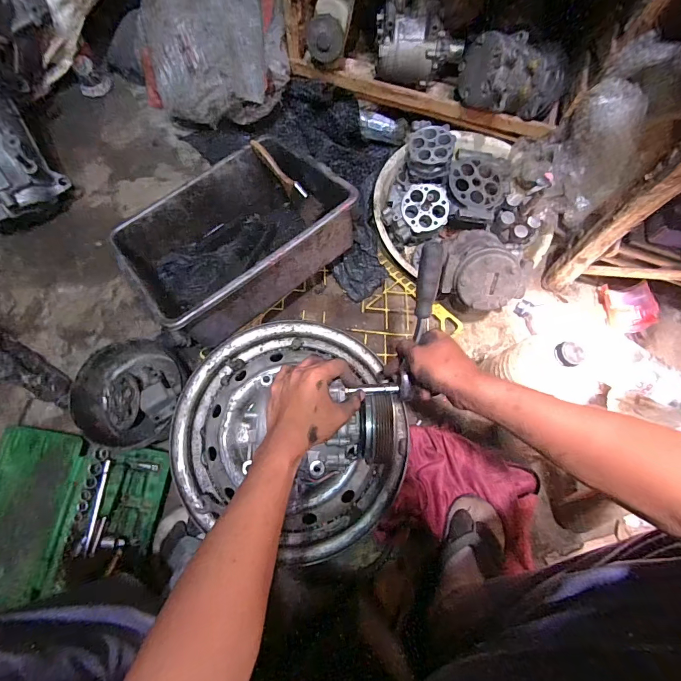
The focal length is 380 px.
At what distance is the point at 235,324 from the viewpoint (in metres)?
0.66

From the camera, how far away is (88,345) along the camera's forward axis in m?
0.77

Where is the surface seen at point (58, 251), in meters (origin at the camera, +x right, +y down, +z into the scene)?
(-0.606, -0.191, 0.826)

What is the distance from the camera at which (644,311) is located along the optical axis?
78.9cm

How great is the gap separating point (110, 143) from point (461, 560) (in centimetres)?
113.0

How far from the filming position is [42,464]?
0.69 metres

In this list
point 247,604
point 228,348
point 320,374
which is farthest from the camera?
point 228,348

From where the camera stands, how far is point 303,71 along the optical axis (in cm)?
78.8

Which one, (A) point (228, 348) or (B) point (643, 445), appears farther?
(A) point (228, 348)

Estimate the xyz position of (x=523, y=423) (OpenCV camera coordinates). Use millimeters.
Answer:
(178, 81, 374)

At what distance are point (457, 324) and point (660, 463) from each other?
48.6 cm

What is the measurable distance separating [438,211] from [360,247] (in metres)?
0.17

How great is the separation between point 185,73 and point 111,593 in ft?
3.22

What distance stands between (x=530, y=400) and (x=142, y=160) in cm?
94.8

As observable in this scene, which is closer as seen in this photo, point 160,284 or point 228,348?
point 228,348

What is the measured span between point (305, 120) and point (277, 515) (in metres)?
0.80

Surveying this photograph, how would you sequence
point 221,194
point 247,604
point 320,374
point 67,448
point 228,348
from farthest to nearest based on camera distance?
point 221,194 → point 67,448 → point 228,348 → point 320,374 → point 247,604

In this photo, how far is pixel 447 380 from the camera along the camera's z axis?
1.368 feet

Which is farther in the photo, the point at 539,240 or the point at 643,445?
the point at 539,240

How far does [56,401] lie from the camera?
28.21 inches

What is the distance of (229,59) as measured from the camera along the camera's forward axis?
31.46 inches

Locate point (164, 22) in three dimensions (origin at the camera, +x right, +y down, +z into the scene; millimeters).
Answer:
(-363, -656, 792)

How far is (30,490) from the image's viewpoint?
0.67 metres
